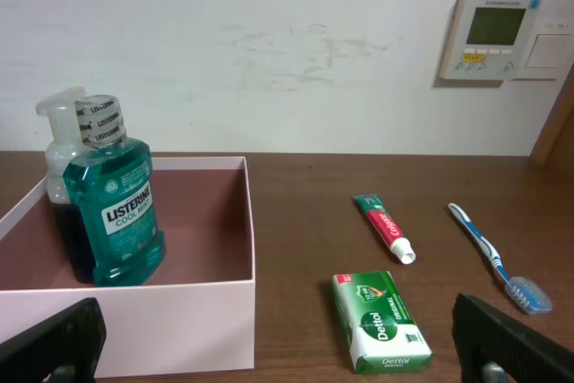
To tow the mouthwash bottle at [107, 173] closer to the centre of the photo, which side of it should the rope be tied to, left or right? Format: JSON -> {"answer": "right"}
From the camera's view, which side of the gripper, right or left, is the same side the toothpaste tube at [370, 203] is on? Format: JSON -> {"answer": "right"}
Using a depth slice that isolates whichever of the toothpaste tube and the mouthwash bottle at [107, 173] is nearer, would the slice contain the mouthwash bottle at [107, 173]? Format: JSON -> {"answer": "yes"}
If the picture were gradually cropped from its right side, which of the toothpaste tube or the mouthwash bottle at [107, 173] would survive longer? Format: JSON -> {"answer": "the mouthwash bottle"}
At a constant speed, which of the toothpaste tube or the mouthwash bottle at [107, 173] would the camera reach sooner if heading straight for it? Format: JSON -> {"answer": "the mouthwash bottle"}
